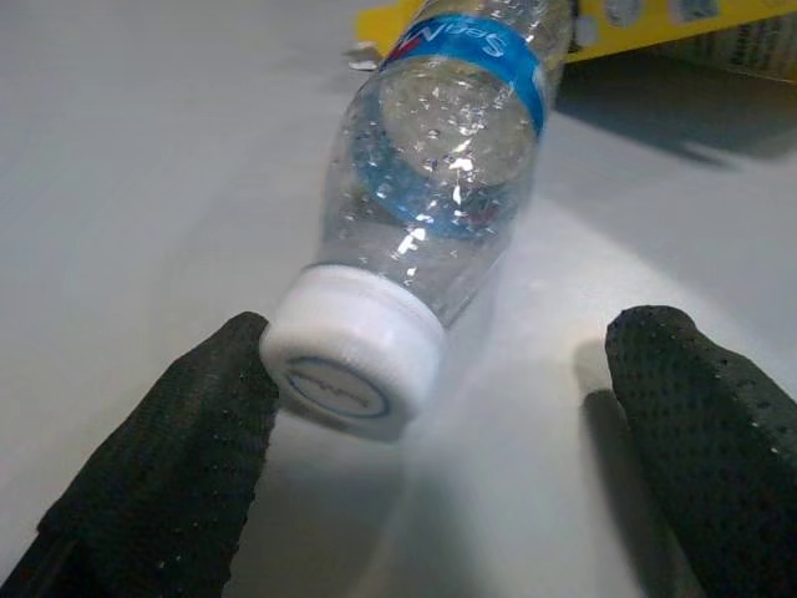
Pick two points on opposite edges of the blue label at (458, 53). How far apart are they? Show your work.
Real size ≈ 3.5 cm
Endpoints: (406, 31), (543, 89)
Size in pixels = √((543 − 406)² + (89 − 31)²) = 149 px
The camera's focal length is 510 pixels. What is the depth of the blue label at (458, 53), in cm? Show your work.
Distance from the camera = focal length × real size ÷ size in pixels = 510 × 3.5 ÷ 149 = 12.0 cm
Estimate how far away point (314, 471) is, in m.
0.099
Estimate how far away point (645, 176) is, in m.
0.163
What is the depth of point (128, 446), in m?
0.063
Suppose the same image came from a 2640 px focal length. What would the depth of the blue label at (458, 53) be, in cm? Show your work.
Distance from the camera = focal length × real size ÷ size in pixels = 2640 × 3.5 ÷ 149 = 62.0 cm
